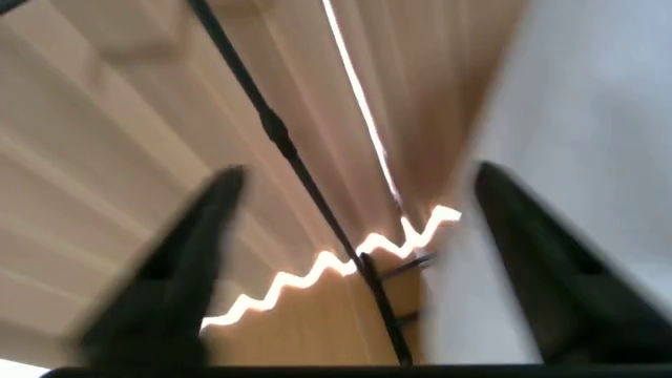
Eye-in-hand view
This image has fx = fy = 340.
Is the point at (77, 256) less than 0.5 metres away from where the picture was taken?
Nope

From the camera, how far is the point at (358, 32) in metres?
0.680 metres

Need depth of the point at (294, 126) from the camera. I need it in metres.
0.859 metres

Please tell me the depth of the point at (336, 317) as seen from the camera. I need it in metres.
1.275 metres

